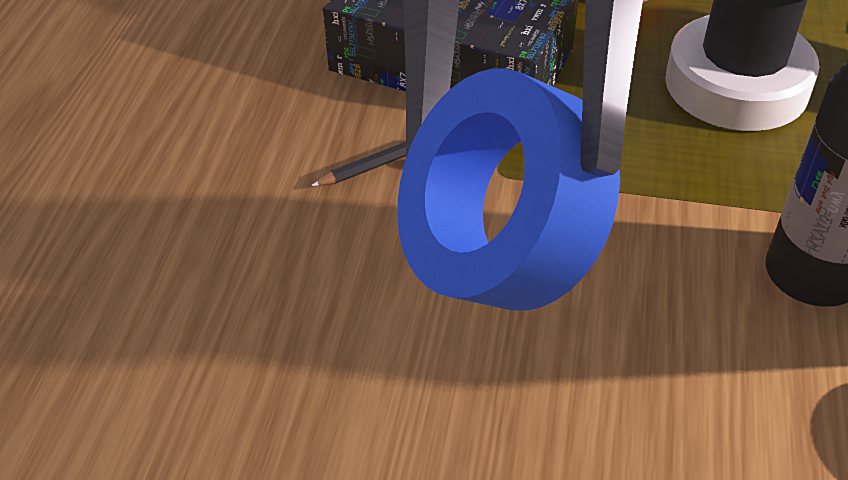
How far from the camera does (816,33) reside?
2.619 feet

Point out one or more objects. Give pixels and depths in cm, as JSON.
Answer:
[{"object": "pencil", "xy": [363, 165], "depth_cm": 68.8}]

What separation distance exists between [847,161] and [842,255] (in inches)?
2.73

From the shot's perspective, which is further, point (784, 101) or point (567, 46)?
point (567, 46)

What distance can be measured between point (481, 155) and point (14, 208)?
0.522 metres

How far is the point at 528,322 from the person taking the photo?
0.605m

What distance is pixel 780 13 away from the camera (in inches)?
26.29

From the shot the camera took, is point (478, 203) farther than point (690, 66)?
No

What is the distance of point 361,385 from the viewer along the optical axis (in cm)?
57.5

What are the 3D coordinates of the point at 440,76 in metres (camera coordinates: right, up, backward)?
(0.004, 0.042, -0.256)

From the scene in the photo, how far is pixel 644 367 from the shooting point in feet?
1.908

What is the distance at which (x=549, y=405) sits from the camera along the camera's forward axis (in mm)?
565

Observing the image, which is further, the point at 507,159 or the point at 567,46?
the point at 567,46

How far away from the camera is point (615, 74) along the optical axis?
20.8 cm

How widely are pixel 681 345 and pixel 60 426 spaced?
36.0cm

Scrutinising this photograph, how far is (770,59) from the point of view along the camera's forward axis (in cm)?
69.7

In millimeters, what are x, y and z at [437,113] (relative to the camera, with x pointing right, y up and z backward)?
(3, 30, -237)

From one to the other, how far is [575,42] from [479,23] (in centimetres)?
11.3
